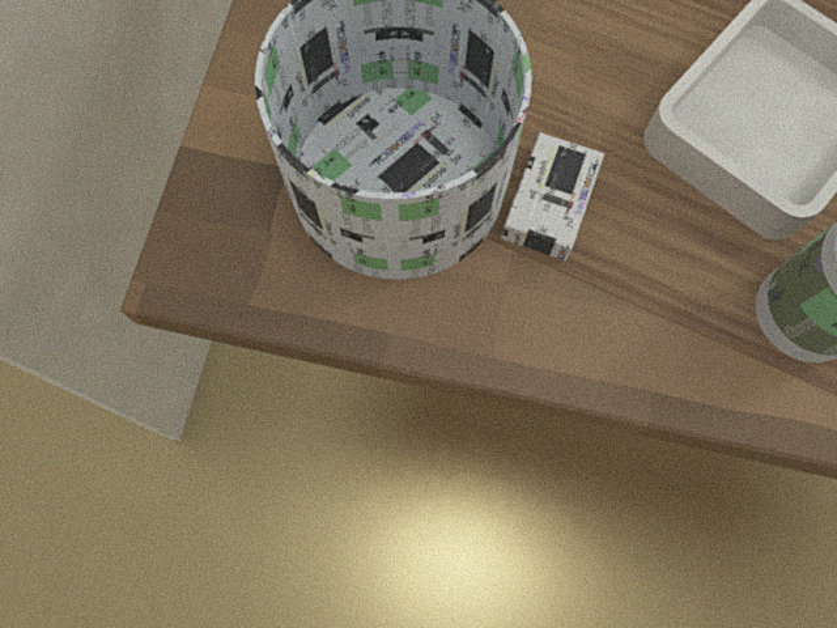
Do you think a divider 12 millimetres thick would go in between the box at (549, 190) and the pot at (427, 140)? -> no
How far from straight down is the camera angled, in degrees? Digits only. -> 18
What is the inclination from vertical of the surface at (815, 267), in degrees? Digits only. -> 0
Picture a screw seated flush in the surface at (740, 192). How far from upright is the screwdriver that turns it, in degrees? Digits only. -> 90
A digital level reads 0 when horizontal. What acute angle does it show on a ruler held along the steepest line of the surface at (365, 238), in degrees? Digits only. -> 90
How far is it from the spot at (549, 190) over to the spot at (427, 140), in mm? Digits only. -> 78
